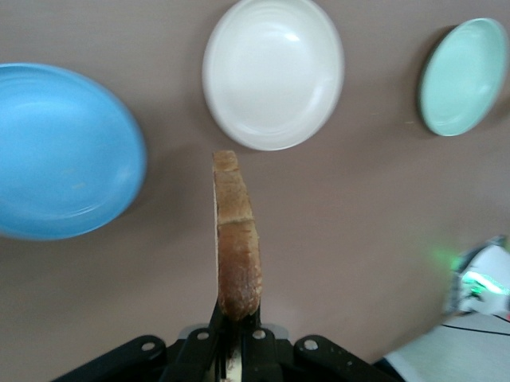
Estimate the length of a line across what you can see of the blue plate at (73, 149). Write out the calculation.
True size ≈ 19.5 cm
Edges: (72, 72), (72, 235)
Size in the image = 235 − 72 = 163 px
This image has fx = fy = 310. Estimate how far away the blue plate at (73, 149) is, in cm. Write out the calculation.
Distance = focal length × true size / size in the image = 310 × 19.5 / 163 = 37.1 cm
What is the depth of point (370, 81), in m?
0.503
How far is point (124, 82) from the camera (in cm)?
36.5
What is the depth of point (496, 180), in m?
0.767
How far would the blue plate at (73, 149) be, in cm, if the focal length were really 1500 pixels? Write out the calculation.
Distance = focal length × true size / size in the image = 1500 × 19.5 / 163 = 179.4 cm
